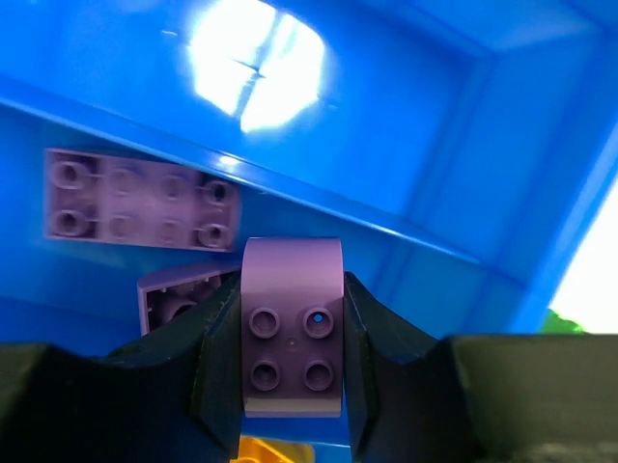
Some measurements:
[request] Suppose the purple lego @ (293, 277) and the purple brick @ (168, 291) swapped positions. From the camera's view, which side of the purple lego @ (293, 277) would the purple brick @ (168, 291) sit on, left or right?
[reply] Right.
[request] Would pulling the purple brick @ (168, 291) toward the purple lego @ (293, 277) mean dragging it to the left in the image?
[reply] No.
